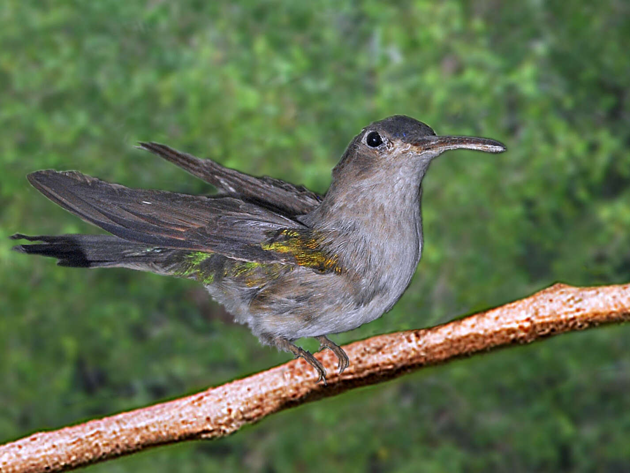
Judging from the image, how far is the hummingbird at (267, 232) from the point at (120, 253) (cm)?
Roughly 3.6 cm in a straight line.
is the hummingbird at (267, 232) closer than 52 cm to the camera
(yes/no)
Yes
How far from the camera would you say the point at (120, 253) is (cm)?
About 27.3 cm from the camera.
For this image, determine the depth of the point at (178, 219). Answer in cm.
Roughly 26.4 cm from the viewpoint.
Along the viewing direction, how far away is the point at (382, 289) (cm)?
Estimated at 27.4 cm.
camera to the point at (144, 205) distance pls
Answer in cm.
It's roughly 25.6 cm from the lens.
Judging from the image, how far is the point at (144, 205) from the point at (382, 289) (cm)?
It's about 6.1 cm.
